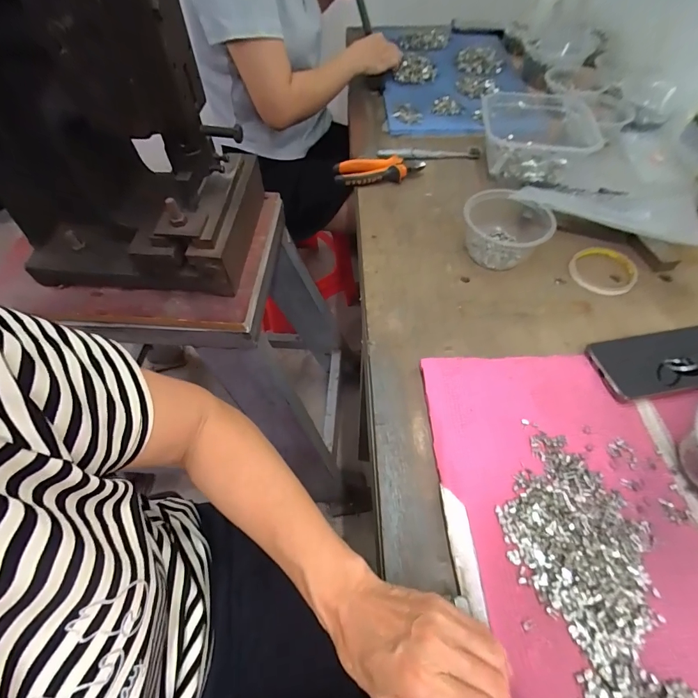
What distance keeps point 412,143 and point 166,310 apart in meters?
0.531

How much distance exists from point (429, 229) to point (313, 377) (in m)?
0.747

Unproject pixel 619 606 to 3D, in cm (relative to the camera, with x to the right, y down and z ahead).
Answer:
(21.3, 20.3, 30.2)

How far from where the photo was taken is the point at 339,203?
0.870m

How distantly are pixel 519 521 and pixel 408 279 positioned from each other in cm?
31.5

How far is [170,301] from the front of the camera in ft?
1.794

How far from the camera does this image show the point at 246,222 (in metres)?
0.538

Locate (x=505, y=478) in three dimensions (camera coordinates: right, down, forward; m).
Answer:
(0.149, 0.123, 0.366)

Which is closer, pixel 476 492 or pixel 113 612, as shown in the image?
pixel 113 612

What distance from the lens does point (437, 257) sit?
545mm

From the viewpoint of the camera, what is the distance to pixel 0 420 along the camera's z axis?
18.5 cm

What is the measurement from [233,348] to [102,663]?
16.18 inches

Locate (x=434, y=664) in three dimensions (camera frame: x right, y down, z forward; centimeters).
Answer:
(5.3, 19.6, 23.8)

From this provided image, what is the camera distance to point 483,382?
16.71 inches

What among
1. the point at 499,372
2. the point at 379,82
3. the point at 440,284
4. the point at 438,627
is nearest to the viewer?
the point at 438,627

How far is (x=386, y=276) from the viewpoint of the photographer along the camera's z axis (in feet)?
1.736

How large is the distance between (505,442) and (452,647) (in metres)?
0.192

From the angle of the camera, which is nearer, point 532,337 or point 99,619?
point 99,619

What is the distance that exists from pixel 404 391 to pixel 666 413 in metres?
0.271

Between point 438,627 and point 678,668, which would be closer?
point 438,627

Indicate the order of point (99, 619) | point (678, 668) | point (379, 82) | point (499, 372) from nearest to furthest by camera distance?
point (99, 619)
point (678, 668)
point (499, 372)
point (379, 82)

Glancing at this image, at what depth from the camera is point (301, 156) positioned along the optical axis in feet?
2.899

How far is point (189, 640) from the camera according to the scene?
1.127 feet
